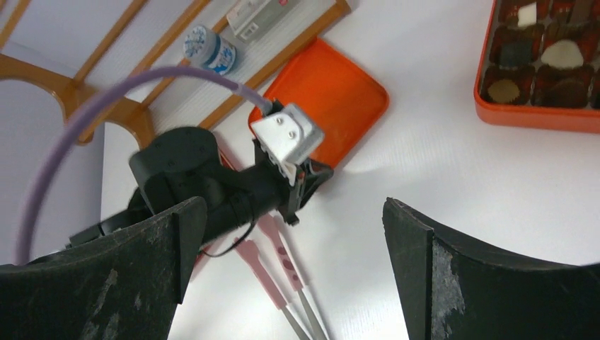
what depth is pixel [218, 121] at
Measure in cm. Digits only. 57.3
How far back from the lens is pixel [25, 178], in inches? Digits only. 26.7
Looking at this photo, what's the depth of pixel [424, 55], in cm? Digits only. 39.8
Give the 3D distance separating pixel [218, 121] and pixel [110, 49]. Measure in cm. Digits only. 22.0
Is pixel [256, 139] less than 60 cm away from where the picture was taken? Yep.
